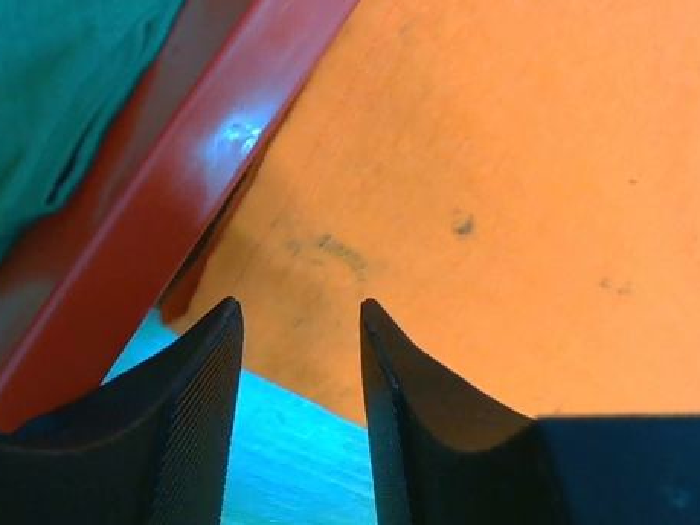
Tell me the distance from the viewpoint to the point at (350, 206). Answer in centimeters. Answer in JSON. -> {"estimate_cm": 18.6}
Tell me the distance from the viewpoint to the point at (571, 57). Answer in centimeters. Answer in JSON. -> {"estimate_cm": 21.0}
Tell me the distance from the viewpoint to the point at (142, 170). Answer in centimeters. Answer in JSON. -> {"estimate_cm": 8.6}
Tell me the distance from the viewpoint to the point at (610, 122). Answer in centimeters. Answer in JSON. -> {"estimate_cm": 22.6}
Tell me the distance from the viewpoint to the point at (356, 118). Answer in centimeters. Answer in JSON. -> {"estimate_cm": 18.0}
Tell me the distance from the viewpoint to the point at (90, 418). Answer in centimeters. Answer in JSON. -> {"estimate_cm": 7.7}
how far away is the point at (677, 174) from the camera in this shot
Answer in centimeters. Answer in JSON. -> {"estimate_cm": 24.9}
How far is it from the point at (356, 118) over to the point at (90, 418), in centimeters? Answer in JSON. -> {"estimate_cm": 12.6}
